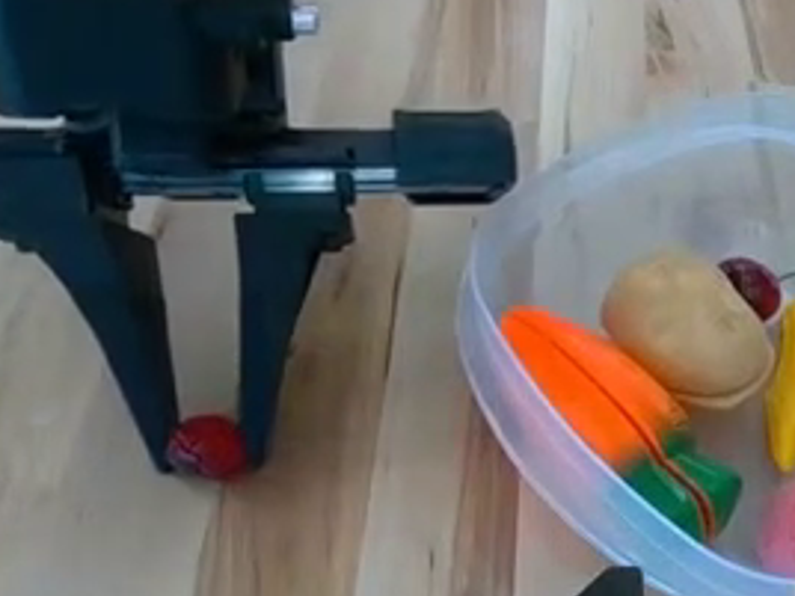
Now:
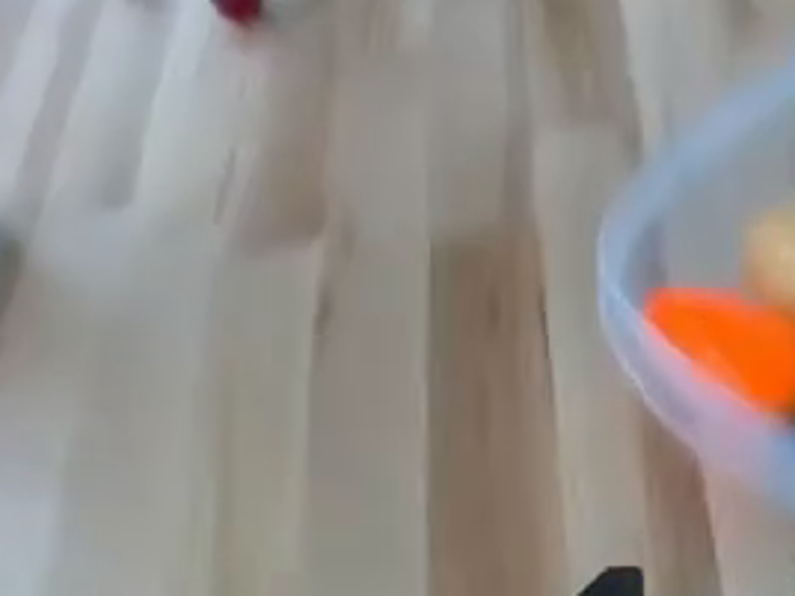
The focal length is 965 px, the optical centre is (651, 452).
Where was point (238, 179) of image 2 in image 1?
hidden
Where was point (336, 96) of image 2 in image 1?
hidden
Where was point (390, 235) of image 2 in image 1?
hidden
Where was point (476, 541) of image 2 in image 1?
[268, 510]
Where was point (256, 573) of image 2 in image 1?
[9, 490]
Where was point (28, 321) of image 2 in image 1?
out of view
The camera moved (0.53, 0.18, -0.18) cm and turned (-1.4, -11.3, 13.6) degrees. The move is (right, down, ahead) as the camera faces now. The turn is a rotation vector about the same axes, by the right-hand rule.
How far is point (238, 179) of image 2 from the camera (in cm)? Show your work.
Same point in image 1: hidden, so can't triangulate
Depth: about 41.1 cm
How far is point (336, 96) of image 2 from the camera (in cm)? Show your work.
Same point in image 1: hidden, so can't triangulate
Depth: about 43.2 cm
